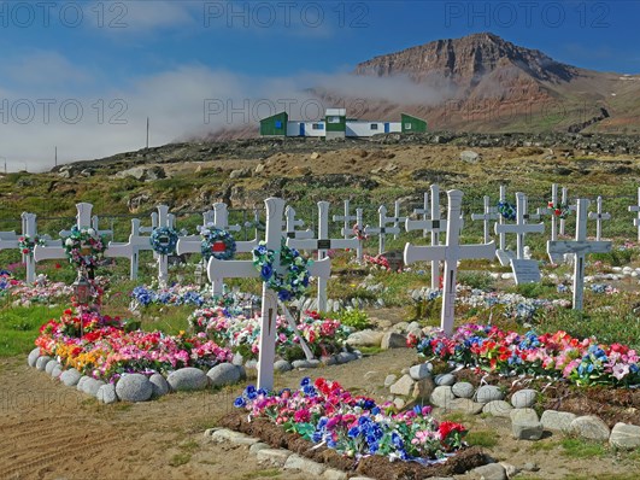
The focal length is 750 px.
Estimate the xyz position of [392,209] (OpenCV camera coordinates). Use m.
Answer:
(4.41, -1.87, 45.74)

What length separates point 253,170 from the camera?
71.5 meters

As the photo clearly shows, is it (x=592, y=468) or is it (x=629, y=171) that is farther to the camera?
(x=629, y=171)

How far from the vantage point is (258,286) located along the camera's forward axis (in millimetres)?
18613

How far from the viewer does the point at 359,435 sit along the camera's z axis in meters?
6.50

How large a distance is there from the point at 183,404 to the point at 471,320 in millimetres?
6094

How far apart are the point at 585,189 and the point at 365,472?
4851cm

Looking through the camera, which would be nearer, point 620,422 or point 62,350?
point 620,422

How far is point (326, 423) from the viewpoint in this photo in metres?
6.87

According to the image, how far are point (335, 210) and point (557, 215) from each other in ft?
68.9

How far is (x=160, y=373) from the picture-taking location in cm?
1026

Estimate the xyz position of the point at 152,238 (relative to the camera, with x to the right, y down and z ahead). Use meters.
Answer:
(-3.84, -0.04, 17.23)

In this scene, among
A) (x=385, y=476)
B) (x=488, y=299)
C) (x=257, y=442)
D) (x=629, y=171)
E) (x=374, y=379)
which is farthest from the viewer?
(x=629, y=171)

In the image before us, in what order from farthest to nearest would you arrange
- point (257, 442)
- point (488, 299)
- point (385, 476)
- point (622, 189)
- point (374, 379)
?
point (622, 189)
point (488, 299)
point (374, 379)
point (257, 442)
point (385, 476)

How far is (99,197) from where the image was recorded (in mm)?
61137

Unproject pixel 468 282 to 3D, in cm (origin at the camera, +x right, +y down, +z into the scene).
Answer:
(358, 103, 1812)

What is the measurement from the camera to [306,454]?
6.65m

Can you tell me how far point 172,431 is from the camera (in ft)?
26.0

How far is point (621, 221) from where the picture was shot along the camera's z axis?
39.1 metres

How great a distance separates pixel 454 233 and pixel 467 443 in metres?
4.63

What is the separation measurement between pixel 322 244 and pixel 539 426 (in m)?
9.27

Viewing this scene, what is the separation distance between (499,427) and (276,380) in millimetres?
3624
